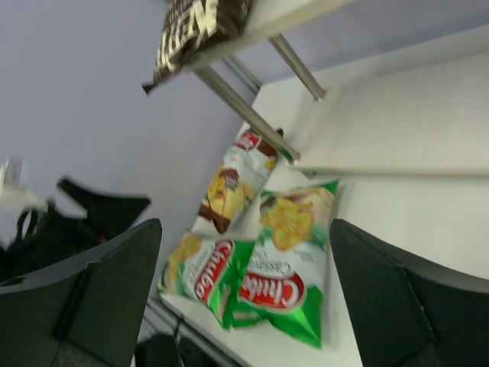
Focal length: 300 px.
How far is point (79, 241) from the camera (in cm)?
36.7
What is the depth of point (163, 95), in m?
0.803
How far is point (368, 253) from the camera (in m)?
0.103
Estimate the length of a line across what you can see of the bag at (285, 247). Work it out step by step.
True size: about 23.1 cm
Endpoints: (277, 327), (291, 191)
Apparent size = sqrt((291 - 277)^2 + (327 - 191)^2) = 137 px
